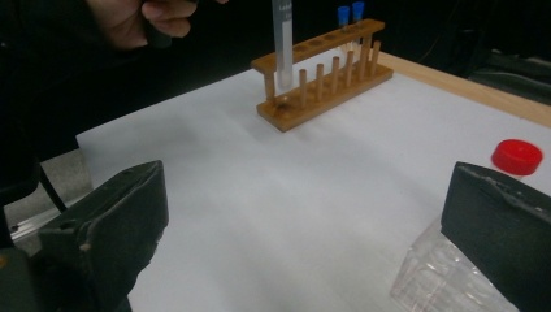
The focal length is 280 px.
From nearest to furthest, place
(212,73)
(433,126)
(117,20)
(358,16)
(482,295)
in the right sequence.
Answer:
(482,295), (117,20), (433,126), (358,16), (212,73)

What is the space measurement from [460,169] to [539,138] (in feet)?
1.261

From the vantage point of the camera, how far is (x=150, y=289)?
243mm

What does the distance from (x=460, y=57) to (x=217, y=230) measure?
1.668 m

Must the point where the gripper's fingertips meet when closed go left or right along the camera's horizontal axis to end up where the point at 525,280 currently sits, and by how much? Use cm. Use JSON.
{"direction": "right", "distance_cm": 4.8}

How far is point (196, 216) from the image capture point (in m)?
0.300

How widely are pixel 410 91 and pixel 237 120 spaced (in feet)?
0.911

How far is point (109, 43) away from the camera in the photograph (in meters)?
0.247

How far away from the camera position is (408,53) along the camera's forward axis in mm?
1484

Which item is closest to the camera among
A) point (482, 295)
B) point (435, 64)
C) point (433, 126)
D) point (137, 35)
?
point (482, 295)

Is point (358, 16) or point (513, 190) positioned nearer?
point (513, 190)

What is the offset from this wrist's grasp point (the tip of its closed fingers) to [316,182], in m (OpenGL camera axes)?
(0.038, -0.024, -0.210)

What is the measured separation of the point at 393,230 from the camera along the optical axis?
269 mm

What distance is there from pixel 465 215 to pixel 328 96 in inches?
14.42

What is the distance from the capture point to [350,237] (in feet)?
0.877

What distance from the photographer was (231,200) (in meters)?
0.312

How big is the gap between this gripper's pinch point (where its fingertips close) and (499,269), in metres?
0.067

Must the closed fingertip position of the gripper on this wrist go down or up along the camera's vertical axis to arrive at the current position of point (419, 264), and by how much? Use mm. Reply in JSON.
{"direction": "down", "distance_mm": 62}

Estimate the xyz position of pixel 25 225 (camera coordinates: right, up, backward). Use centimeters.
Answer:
(-99.2, -27.8, -111.5)

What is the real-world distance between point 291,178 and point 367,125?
14.4 centimetres

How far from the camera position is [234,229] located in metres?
0.284

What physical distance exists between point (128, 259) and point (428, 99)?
466 millimetres

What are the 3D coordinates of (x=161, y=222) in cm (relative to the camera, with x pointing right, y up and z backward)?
(-3.3, -2.0, -8.3)

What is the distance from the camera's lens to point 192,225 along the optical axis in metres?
0.291

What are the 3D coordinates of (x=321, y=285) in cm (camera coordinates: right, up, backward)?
(3.9, -10.9, -23.6)

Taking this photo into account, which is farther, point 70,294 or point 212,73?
point 212,73

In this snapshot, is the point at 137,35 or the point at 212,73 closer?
the point at 137,35
